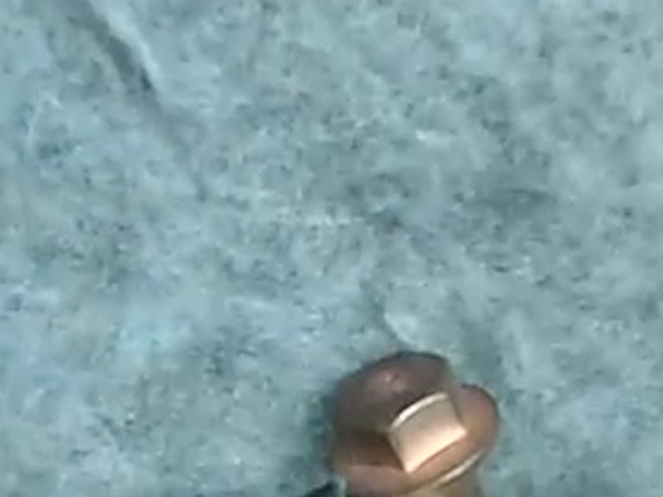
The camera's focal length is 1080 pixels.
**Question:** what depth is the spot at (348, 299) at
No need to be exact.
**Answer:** The spot at (348, 299) sits 13 centimeters from the camera.

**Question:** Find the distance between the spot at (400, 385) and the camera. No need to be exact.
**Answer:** The z-distance from the camera to the spot at (400, 385) is 12 centimeters.

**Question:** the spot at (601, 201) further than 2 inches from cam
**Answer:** Yes

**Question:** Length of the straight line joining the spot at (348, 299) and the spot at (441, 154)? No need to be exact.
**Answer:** The actual distance between the spot at (348, 299) and the spot at (441, 154) is close to 2 centimeters.

